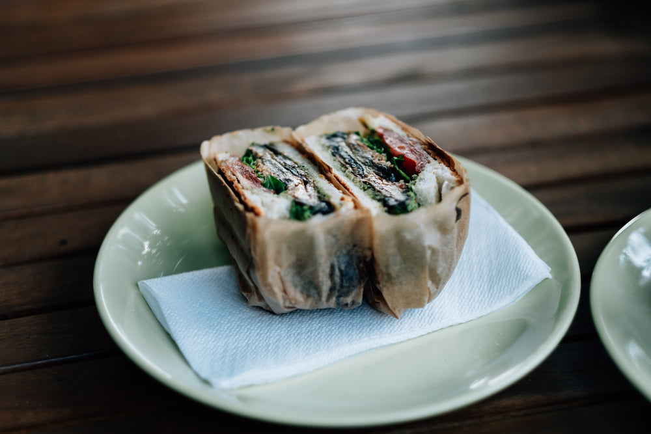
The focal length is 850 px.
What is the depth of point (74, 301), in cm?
38.5
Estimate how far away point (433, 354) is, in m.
0.34
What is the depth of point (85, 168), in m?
0.49
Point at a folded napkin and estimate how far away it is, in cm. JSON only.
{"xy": [331, 331], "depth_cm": 35.3}
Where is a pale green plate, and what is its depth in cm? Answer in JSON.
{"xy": [351, 380], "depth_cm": 33.1}
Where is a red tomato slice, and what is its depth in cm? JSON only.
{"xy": [404, 151], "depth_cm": 39.4}
